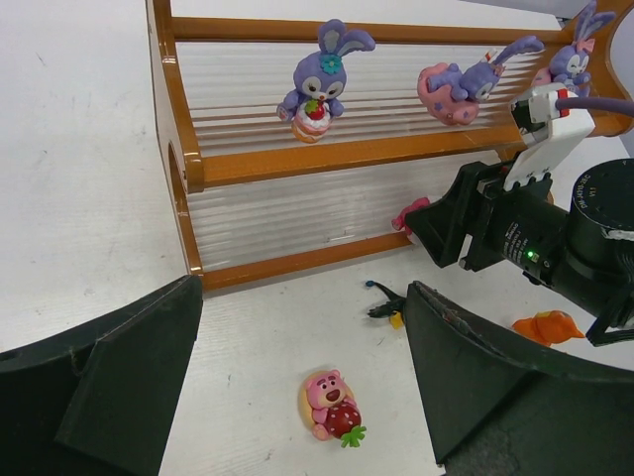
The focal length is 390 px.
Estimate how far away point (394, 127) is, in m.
0.333
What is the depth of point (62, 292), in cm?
34.6
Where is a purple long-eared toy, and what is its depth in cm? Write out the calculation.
Pixel: (320, 78)
Edges: (297, 135), (348, 31)
Size in the image = √((348 - 297)² + (135 - 31)²) = 116 px
True size ≈ 7.8 cm
Distance = focal length × true size / size in the image = 390 × 7.8 / 116 = 26.2 cm
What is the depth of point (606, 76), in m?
0.439
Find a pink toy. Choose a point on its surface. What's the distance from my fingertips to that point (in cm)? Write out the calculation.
Where the fingertips would meet: at (301, 287), depth ≈ 14.9 cm
Pink toy: at (331, 416), depth ≈ 34.0 cm
Forward = object depth - fingertip depth = 34.0 - 14.9 = 19.1 cm
Right of the fingertips ≈ 2.0 cm
Down from the fingertips ≈ 13.5 cm
Straight-line distance = √(forward² + right² + down²) = √(19.1² + 2.0² + 13.5²) = 23.5 cm
